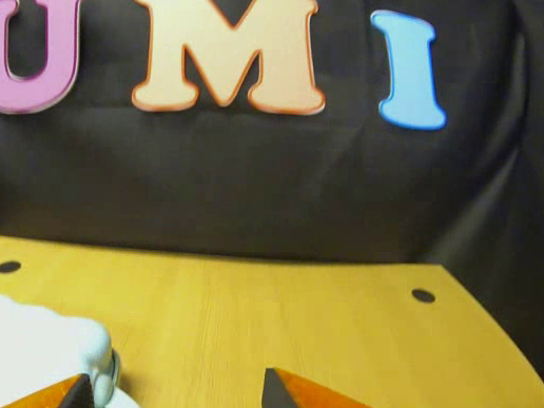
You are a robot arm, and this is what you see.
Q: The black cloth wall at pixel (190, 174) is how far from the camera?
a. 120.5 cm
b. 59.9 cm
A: b. 59.9 cm
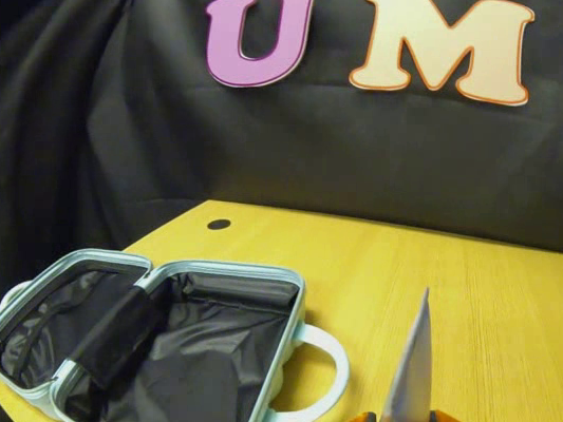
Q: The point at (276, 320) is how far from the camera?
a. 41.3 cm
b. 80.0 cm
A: a. 41.3 cm
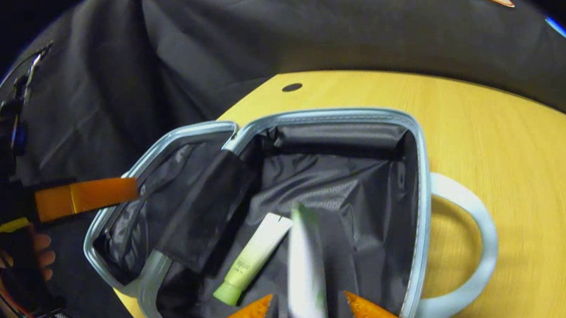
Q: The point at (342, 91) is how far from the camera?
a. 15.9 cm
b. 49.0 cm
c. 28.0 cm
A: b. 49.0 cm
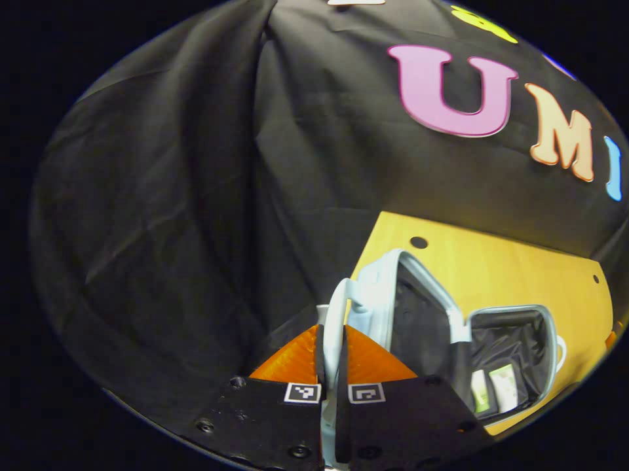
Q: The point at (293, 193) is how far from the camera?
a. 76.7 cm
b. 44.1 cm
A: a. 76.7 cm
